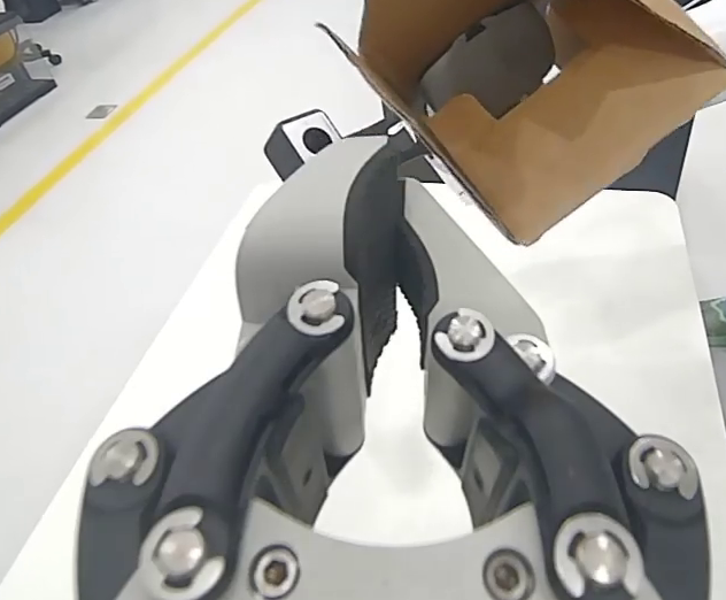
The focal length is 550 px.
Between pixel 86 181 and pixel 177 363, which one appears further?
pixel 86 181

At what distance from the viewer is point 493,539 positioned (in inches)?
2.65

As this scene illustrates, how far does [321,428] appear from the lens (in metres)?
0.096

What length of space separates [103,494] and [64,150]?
2.687m

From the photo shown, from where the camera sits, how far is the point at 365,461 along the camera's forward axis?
1.754 ft

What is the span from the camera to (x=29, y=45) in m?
2.902

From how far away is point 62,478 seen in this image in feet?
4.398

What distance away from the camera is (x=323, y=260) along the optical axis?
0.315 ft

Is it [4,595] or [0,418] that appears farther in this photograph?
[0,418]

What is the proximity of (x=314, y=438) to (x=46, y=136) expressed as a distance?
2878mm

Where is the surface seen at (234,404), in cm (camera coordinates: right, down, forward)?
(-1.7, 1.4, 7.9)

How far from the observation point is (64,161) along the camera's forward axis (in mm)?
2280

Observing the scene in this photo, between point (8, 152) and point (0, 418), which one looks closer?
point (0, 418)

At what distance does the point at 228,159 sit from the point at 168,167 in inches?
9.60

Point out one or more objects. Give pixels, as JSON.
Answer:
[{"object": "carton", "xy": [525, 37]}]

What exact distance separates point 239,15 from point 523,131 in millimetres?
3542

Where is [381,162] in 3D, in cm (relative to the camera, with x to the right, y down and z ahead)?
(0.4, -2.9, 11.4)

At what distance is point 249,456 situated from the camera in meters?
0.076
